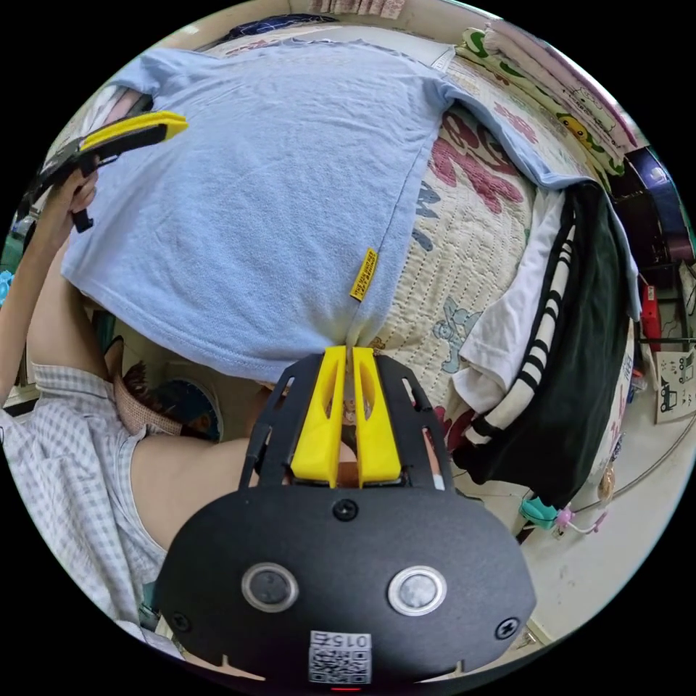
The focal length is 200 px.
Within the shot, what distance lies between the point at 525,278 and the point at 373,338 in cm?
18.3

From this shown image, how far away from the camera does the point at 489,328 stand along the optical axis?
17.7 cm

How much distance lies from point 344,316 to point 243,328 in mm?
81

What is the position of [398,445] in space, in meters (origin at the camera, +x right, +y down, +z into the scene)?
(0.018, 0.031, 0.066)

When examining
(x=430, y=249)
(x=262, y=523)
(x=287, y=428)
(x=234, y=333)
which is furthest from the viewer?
(x=430, y=249)

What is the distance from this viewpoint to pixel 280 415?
7.7cm

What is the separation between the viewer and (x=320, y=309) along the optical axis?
161mm

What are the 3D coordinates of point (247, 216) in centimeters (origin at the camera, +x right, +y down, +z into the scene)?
(-8.5, -11.8, 13.9)

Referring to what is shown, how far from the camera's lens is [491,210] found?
0.615ft

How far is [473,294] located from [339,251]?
144mm

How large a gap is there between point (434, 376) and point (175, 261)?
0.890ft

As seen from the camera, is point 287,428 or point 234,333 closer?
point 287,428

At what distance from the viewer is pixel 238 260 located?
5.62 inches

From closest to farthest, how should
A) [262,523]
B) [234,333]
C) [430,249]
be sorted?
[262,523] → [234,333] → [430,249]

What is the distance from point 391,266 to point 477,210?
0.16 meters

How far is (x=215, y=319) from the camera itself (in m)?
0.14

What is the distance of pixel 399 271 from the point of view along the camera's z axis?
0.555 ft

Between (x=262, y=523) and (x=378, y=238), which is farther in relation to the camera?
(x=378, y=238)

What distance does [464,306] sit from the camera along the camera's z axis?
18.9cm

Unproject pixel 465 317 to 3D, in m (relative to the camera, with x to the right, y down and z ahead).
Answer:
(0.122, -0.039, 0.190)

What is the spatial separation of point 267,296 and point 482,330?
205 millimetres

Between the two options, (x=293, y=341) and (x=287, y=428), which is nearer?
(x=287, y=428)

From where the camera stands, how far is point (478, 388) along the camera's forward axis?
6.98 inches
